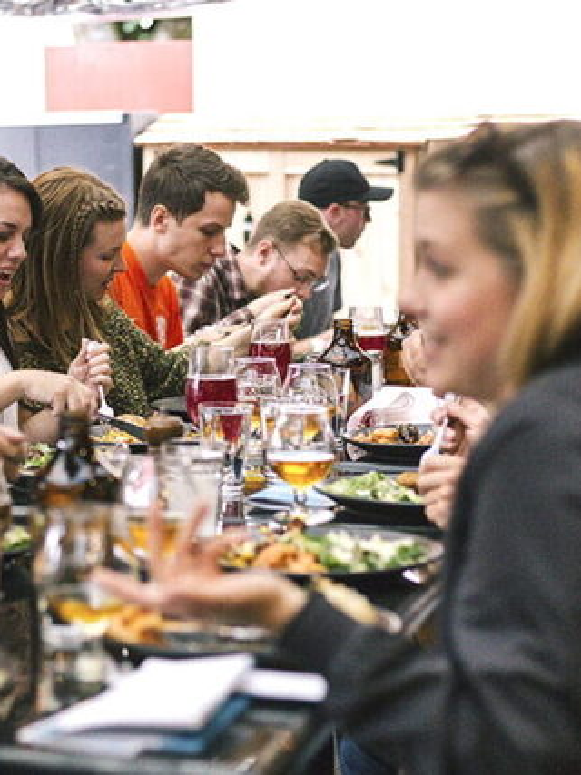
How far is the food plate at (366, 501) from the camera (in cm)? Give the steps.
Edges: (318, 489), (422, 502)
Real span ≈ 18.9 cm
Span in the image = √((422 - 318)² + (502 - 489)²) = 105 px
Focal length ≈ 1580 px
Distance from the camera = focal length · real span / span in the image = 1580 · 18.9 / 105 = 284.4 cm
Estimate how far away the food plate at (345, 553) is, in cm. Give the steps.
Edges: (230, 547), (434, 571)
Real span ≈ 30.8 cm
Span in the image = √((434 - 230)² + (571 - 547)²) = 205 px
Distance from the camera = focal length · real span / span in the image = 1580 · 30.8 / 205 = 237.4 cm
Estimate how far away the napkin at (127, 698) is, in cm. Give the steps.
Edges: (21, 737), (253, 659)
Real span ≈ 24.8 cm
Span in the image = √((253 - 21)² + (737 - 659)²) = 245 px
Distance from the camera = focal length · real span / span in the image = 1580 · 24.8 / 245 = 159.9 cm
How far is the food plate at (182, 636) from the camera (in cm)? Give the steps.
Edges: (107, 637), (274, 637)
Real span ≈ 19.4 cm
Span in the image = 274 - 107 = 167 px
Distance from the camera = focal length · real span / span in the image = 1580 · 19.4 / 167 = 183.5 cm
